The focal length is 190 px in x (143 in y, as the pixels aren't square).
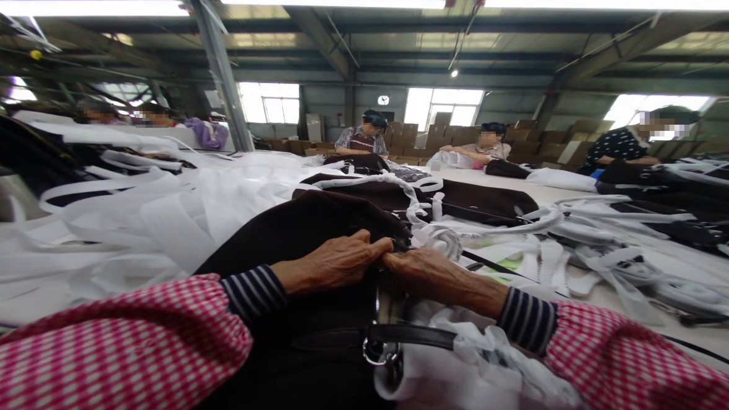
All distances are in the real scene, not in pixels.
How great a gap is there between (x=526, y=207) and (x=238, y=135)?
163.1cm

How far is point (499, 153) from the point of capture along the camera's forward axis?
149.7 centimetres

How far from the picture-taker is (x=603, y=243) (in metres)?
0.357

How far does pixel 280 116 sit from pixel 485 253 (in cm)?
816.0

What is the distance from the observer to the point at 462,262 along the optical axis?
0.363 meters

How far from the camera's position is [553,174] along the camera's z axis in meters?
1.126

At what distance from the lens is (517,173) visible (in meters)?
1.218

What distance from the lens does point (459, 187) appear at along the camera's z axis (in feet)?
2.108

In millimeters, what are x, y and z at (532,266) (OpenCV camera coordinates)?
(321, 156, 346)

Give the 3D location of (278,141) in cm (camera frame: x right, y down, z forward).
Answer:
(-281.0, -278.2, 662.4)

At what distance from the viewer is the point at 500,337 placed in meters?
0.139

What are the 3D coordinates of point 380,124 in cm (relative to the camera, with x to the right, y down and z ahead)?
(13.5, -84.2, 152.2)

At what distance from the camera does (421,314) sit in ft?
0.822

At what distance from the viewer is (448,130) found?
4.558m
